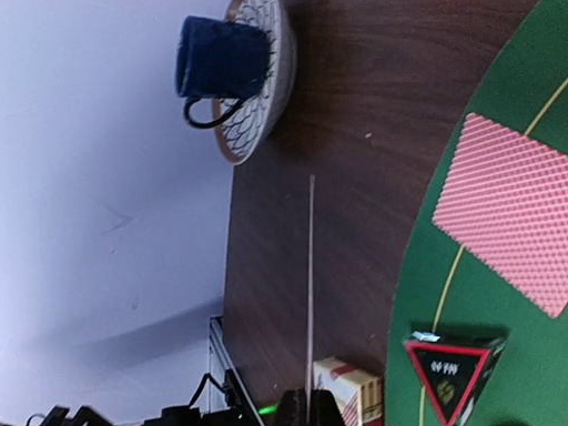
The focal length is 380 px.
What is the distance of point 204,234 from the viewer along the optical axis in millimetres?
605

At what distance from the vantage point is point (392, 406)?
0.227 metres

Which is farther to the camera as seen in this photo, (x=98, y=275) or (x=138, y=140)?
(x=98, y=275)

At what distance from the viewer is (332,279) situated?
0.980ft

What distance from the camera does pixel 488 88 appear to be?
156 millimetres

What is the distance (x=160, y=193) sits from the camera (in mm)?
548

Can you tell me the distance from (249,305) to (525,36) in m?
0.434

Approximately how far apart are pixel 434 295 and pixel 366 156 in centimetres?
10.5

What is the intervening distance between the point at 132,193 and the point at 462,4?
49.3cm

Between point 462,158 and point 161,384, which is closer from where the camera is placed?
point 462,158

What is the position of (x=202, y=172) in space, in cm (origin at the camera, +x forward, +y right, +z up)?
(56.0, -12.3, 6.1)

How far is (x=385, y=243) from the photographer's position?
0.782 ft

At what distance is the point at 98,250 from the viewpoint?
544 millimetres

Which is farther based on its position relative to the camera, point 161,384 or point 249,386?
point 161,384

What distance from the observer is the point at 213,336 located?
671 mm

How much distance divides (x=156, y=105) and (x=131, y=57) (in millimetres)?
79

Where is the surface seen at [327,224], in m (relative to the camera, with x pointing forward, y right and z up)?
(0.302, 0.035, -0.009)
